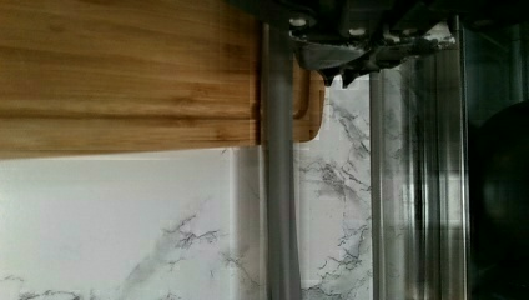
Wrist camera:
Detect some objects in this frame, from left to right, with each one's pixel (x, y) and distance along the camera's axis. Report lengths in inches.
- wooden cutting board: [77, 76]; 6.0 in
- black round object: [499, 149]; 12.4 in

